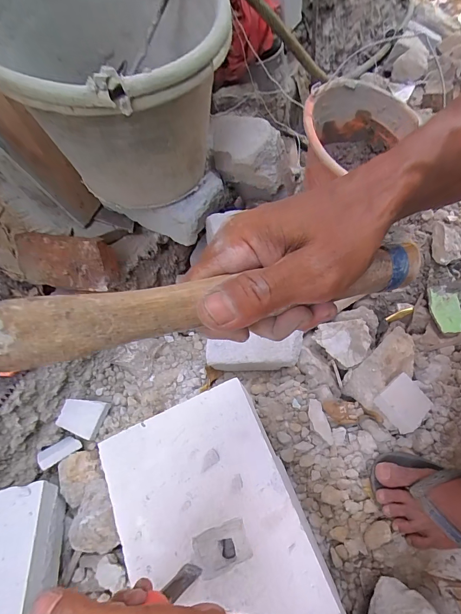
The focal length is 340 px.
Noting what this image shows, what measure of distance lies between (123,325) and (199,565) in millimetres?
336

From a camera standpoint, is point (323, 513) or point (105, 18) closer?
point (323, 513)

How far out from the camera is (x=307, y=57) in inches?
33.52

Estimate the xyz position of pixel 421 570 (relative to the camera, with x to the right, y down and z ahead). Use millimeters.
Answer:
(274, 382, 397)

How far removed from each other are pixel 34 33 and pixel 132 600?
0.648 meters

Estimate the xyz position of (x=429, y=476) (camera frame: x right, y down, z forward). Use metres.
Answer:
(0.285, 0.245, 0.416)

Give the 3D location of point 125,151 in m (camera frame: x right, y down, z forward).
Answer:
(-0.121, -0.178, 0.478)

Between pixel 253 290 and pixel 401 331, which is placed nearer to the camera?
pixel 253 290

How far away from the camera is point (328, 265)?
177 millimetres

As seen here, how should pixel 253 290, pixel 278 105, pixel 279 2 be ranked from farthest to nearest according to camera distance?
pixel 278 105, pixel 279 2, pixel 253 290

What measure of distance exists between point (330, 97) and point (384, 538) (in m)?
0.742

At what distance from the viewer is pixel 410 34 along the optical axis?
3.745 feet

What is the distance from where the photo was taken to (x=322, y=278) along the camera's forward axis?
17.7 centimetres

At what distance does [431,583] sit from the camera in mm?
387

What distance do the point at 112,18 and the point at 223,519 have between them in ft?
2.229

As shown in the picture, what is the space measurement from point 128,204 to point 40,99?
19.3 cm

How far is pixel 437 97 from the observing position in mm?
1006

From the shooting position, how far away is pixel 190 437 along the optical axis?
415 mm

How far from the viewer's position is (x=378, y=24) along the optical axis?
1.191m

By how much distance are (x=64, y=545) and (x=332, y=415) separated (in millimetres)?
476

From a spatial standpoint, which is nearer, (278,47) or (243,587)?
(243,587)

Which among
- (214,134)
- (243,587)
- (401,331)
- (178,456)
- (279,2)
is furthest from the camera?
(279,2)

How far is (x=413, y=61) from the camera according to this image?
109.8 centimetres
